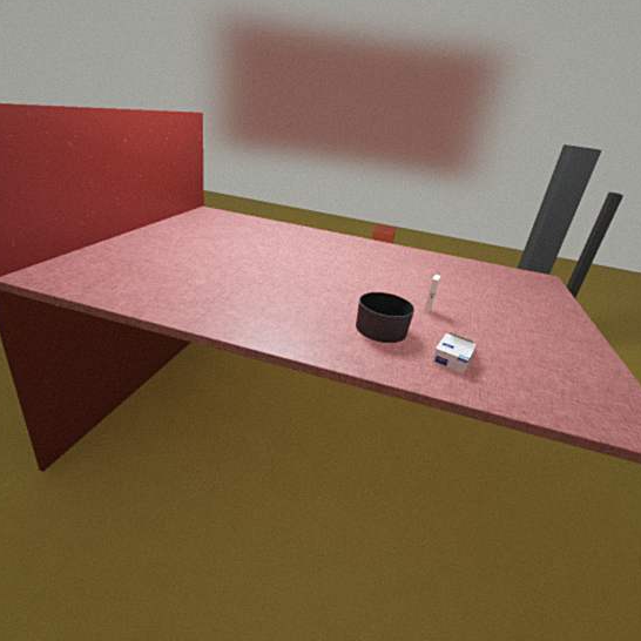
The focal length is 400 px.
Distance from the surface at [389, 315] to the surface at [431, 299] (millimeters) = 166mm
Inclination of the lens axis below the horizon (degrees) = 28 degrees
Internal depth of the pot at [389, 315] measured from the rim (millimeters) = 83mm
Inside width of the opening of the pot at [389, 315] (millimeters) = 156mm
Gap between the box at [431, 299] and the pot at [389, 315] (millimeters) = 140mm
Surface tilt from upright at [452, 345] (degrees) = 90 degrees
